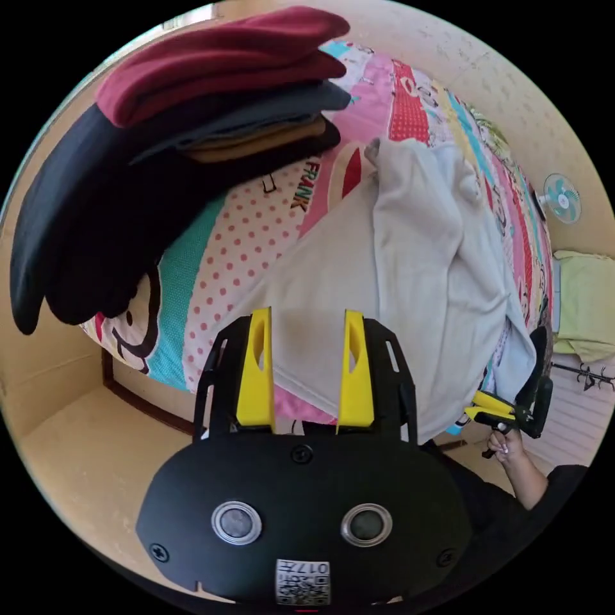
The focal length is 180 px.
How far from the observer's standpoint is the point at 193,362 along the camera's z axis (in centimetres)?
21.2

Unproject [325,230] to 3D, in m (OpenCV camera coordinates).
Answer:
(0.020, -0.115, 0.238)

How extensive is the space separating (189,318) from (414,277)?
1.086 feet

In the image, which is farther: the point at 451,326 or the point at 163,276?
the point at 451,326

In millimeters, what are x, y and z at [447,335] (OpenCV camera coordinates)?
(247, 40, 271)

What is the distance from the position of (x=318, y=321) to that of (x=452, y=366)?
27.8cm

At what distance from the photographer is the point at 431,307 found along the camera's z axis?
0.258 meters

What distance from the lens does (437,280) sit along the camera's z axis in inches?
10.13

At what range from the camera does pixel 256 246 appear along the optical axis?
22.4 cm

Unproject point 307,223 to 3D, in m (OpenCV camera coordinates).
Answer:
(-0.005, -0.126, 0.237)

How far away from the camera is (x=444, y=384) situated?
10.63 inches

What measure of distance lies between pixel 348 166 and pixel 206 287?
0.993 feet

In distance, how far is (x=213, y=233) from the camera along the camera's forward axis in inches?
8.35

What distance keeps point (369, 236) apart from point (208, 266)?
229 millimetres

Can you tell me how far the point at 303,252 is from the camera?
23.1 cm

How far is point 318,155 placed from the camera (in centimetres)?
24.4

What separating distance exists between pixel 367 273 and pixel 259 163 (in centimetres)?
23.1

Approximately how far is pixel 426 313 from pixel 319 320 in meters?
0.177

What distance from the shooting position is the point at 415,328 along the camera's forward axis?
25.6cm
